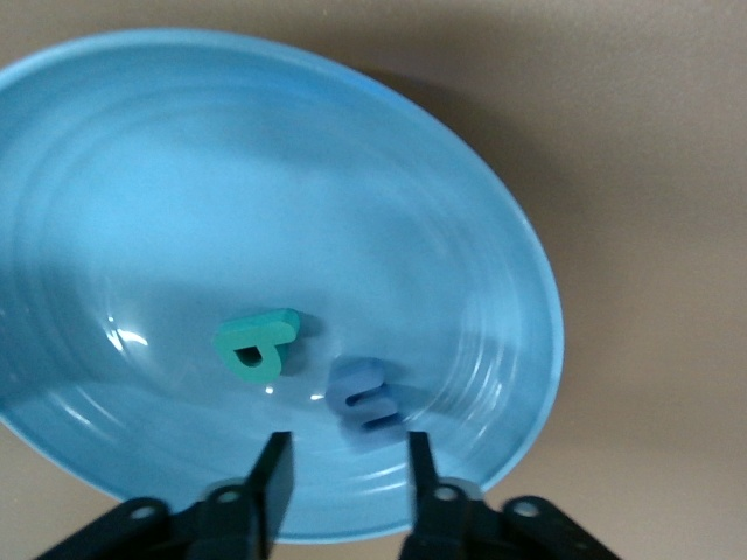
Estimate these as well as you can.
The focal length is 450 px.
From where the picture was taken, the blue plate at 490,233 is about 13 cm away.
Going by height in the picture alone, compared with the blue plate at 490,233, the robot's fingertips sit lower.
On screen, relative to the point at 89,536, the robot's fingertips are higher.
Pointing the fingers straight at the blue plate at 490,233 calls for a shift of 4 cm to the right and 8 cm up.
